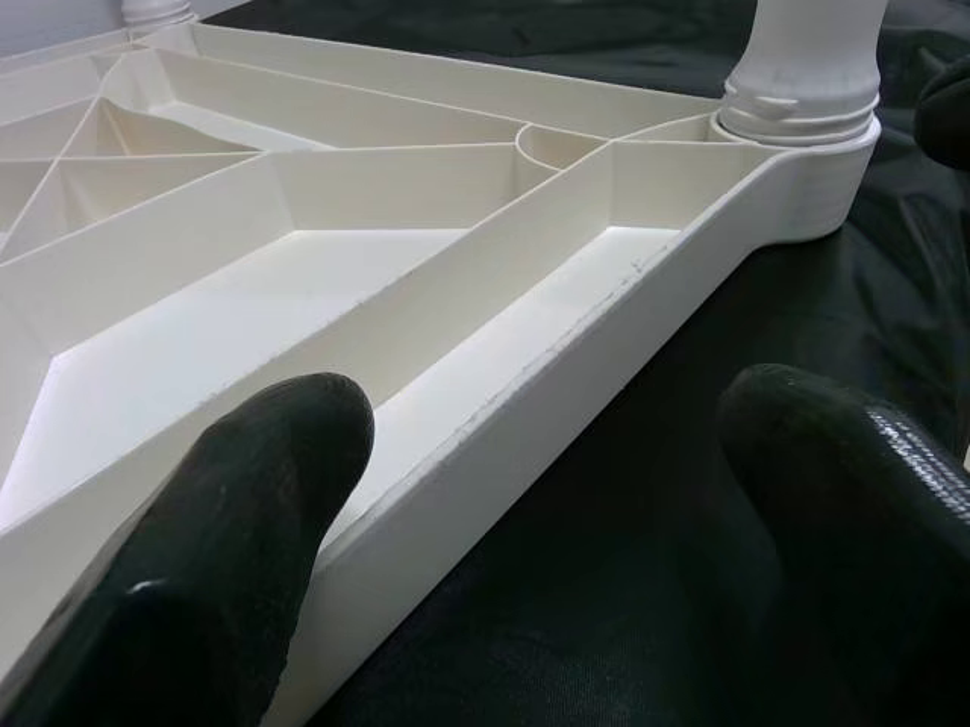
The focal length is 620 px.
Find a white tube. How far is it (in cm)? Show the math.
Pixel: (804, 87)
Edges: (739, 63), (878, 76)
Apparent size = √((878 - 739)² + (76 - 63)²) = 140 px
True size ≈ 4.3 cm
Depth = focal length × true size / apparent size = 620 × 4.3 / 140 = 19.0 cm
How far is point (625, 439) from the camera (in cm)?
15.2
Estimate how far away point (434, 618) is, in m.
0.121
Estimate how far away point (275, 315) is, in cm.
20.6
